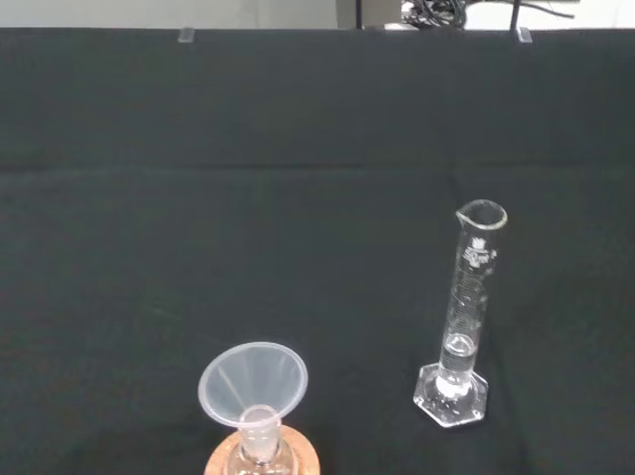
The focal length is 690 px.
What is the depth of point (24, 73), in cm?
91.5
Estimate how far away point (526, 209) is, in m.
0.744
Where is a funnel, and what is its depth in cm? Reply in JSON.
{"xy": [252, 386], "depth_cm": 43.7}
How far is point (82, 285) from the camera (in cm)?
64.2
